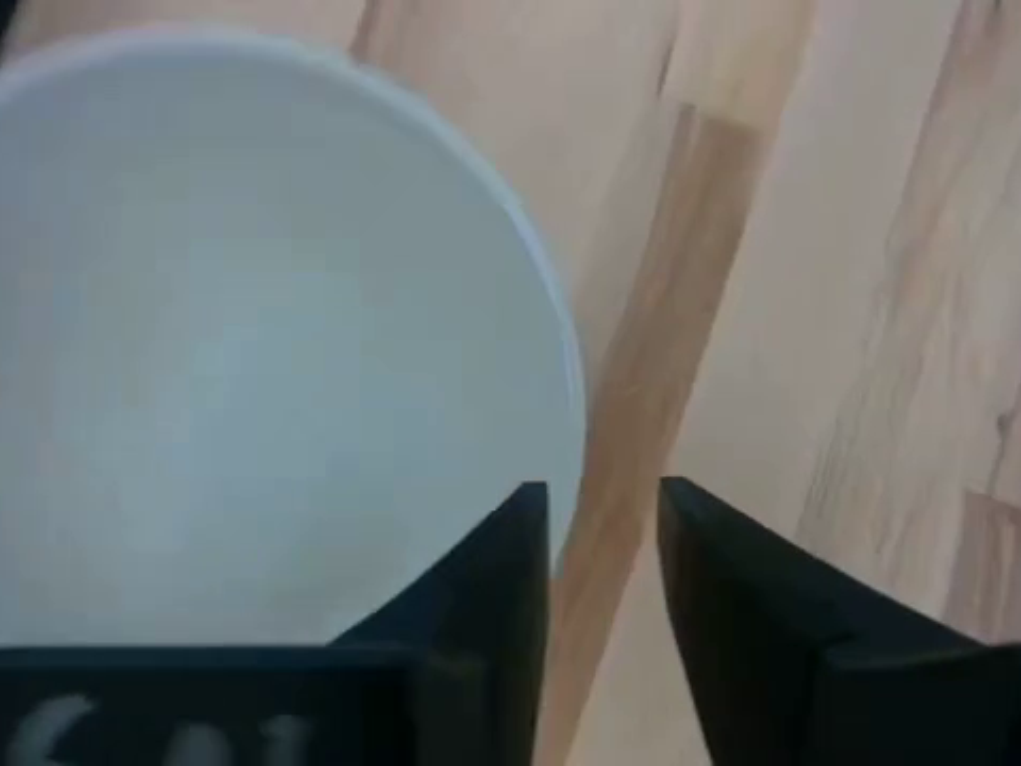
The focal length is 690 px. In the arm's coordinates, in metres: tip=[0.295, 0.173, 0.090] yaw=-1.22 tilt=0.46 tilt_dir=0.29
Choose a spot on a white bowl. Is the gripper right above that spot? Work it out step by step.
White bowl: at (215, 371)
Going straight down, the gripper lands at: (562, 490)
Gap right in the picture ~ -0.090 m
Gap up in the picture ~ 0.032 m
Picture right, in the arm's axes = (cos(yaw), sin(yaw)) = (cos(-1.22), sin(-1.22)) = (0.344, -0.939)
Picture up, in the arm's axes = (-sin(yaw), cos(yaw)) = (0.939, 0.344)
Move = gap right * picture right + gap up * picture up = -0.090 * (0.344, -0.939) + 0.032 * (0.939, 0.344) = (-0.001, 0.096) m
New position = tip + move = (0.295, 0.173) + (-0.001, 0.096) = (0.294, 0.269) m
Length of the move = sqrt((-0.001)**2 + 0.096**2) = 0.096 m
Lined up (within 0.02 m)? 0.096 >= 0.02, so no
